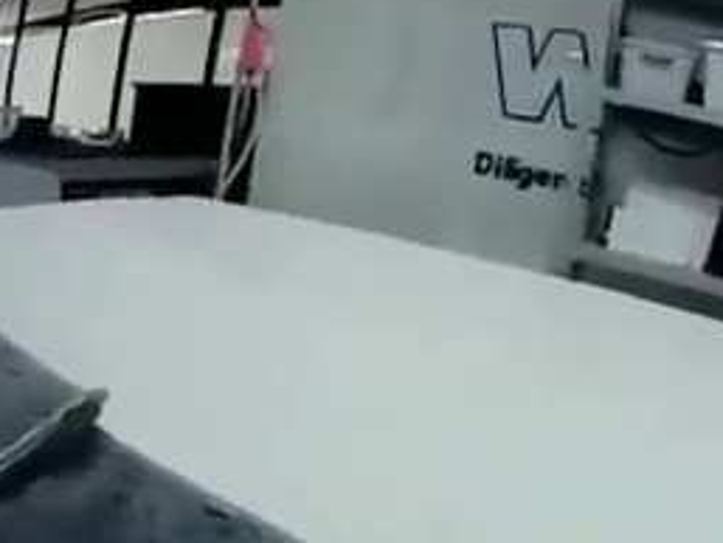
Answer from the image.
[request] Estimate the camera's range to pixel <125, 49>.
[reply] 4256 mm
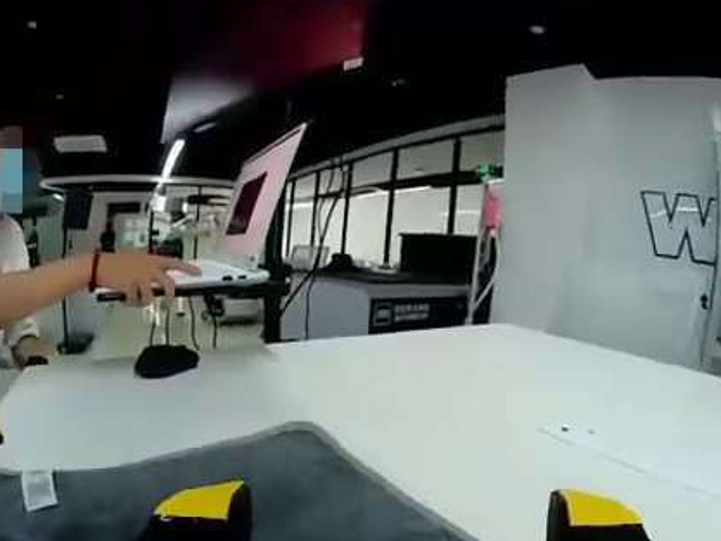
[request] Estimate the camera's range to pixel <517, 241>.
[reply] 2537 mm
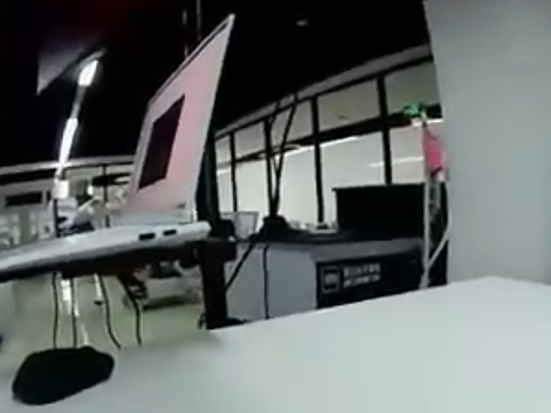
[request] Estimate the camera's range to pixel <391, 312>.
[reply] 553 mm
